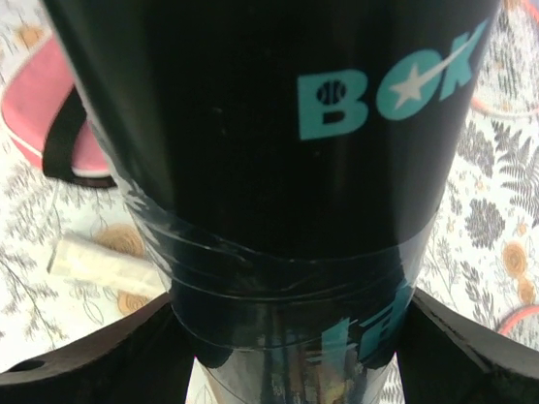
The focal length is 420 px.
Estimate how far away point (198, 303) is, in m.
0.09
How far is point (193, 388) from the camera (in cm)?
32.6
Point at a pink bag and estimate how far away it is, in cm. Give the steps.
Pixel: (43, 110)
Edges: (24, 63), (70, 183)
Apparent size = √((70 − 24)² + (183 − 63)²) = 129 px
True size ≈ 9.4 cm
Distance = focal length × true size / apparent size = 420 × 9.4 / 129 = 30.6 cm
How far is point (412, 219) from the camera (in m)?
0.07
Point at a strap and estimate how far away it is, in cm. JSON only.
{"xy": [65, 128], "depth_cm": 28.2}
